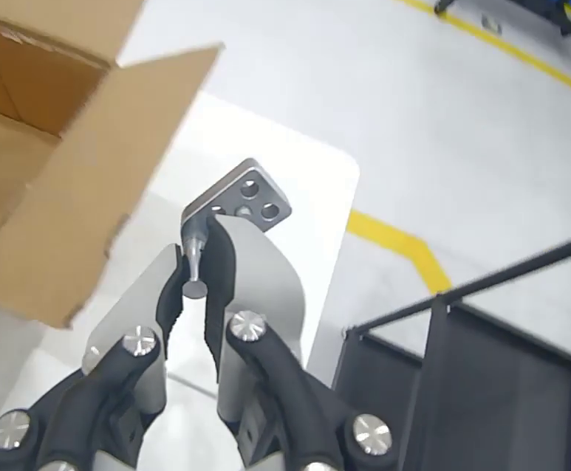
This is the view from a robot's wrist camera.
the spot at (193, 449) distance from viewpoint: 34.8 cm.
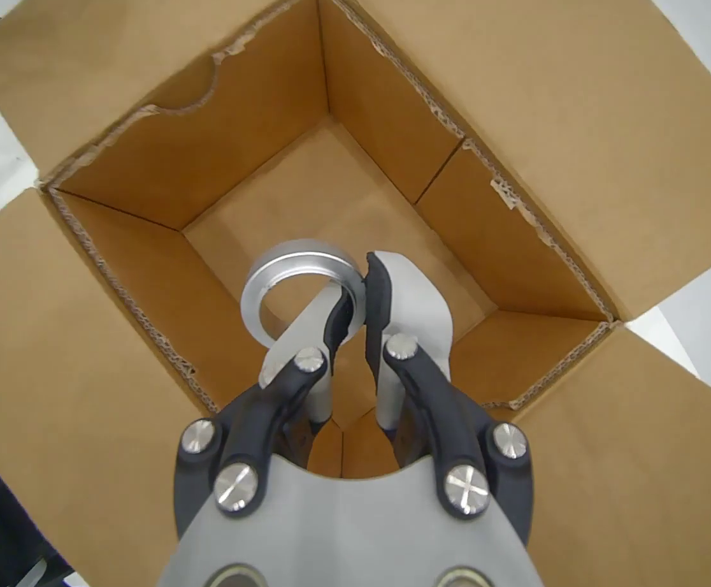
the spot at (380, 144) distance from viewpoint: 29.1 cm.
